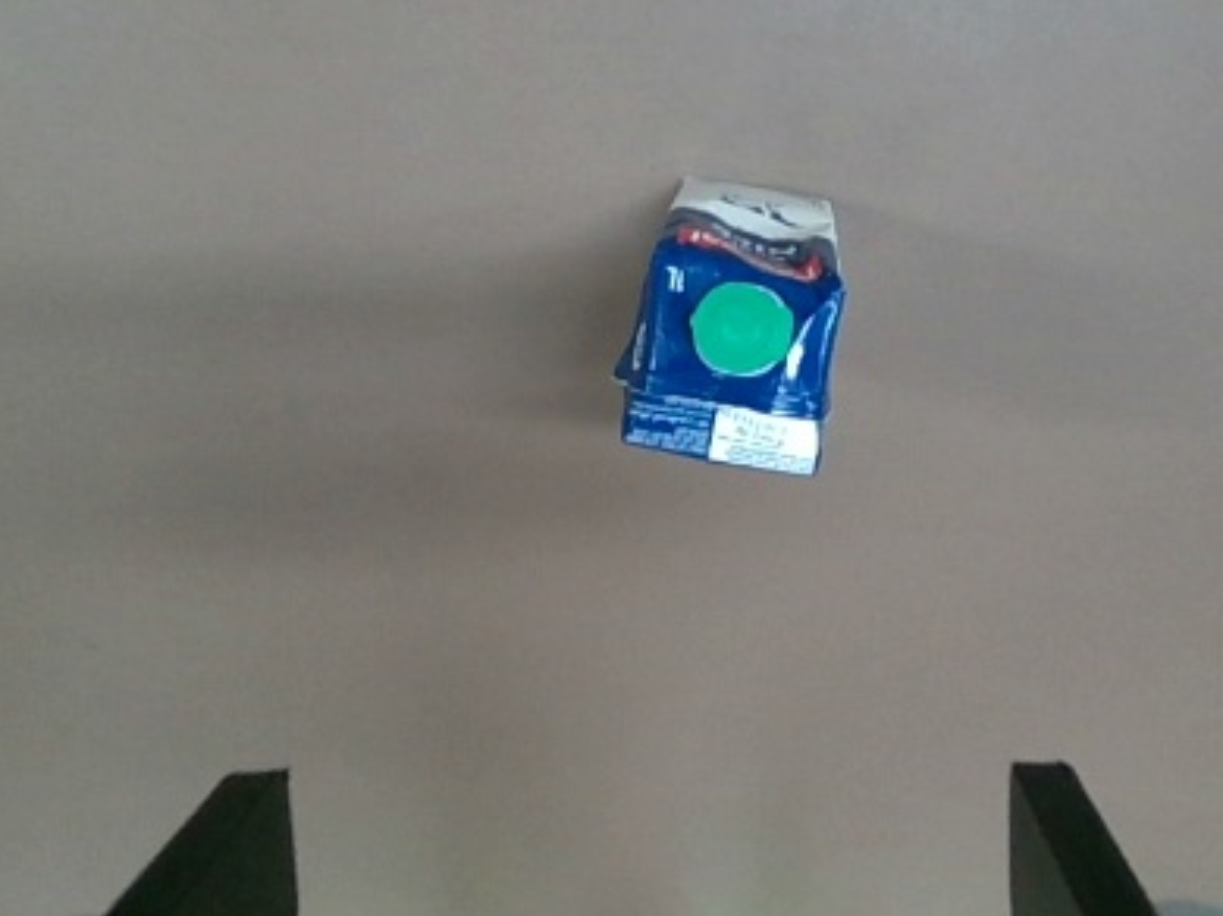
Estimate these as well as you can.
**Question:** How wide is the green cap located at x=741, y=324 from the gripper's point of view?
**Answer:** Roughly 3.5 cm.

